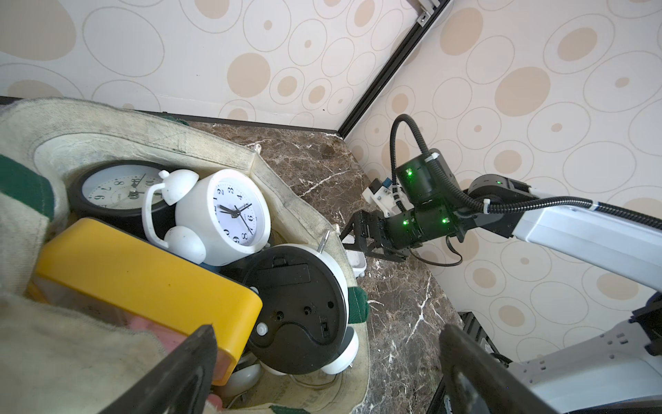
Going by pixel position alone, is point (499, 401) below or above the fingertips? Below.
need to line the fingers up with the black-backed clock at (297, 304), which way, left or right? left
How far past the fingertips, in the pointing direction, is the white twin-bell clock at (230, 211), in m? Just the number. 0.140
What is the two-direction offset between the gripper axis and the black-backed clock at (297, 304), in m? left by 0.030, then down by 0.091
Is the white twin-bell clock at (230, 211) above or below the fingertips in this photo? Above.
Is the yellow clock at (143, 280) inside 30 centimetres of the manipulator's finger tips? Yes.
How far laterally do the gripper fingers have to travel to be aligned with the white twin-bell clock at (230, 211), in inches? left by 3.8
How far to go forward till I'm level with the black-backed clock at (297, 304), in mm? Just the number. 97
